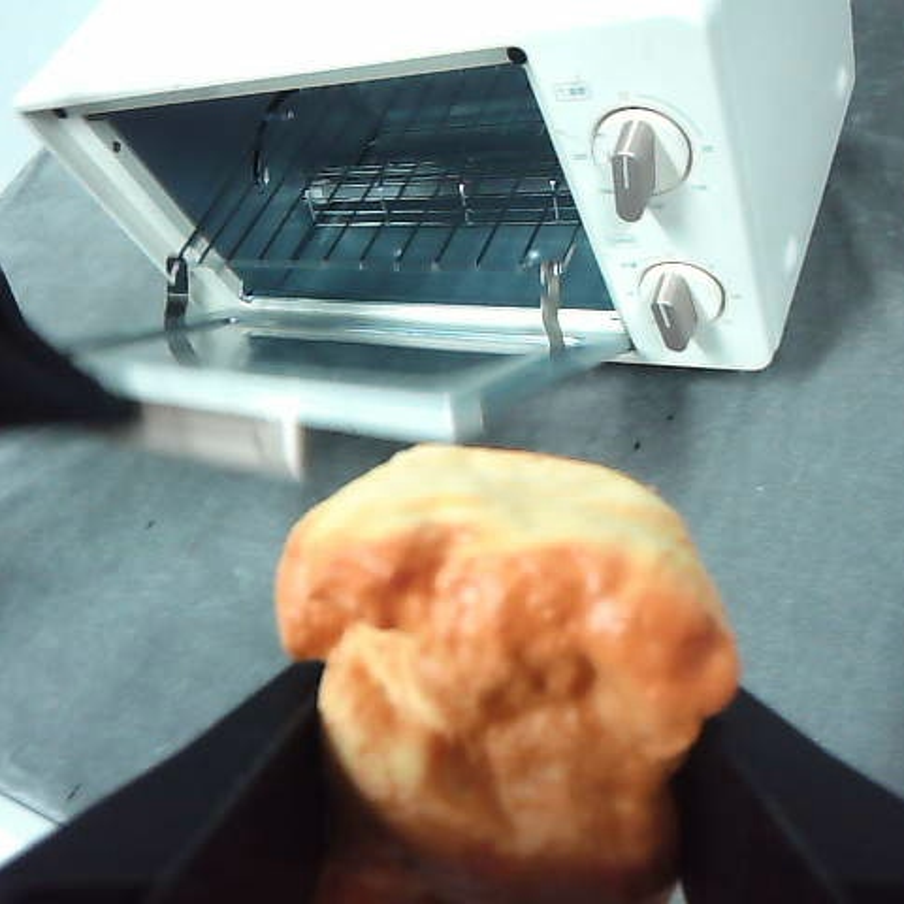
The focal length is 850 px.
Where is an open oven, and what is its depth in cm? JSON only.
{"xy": [744, 113], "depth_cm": 30.0}
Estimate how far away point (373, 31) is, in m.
0.32
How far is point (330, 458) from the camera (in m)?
0.49
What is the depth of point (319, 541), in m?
0.09
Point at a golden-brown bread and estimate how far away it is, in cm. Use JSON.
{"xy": [500, 643], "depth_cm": 8.1}
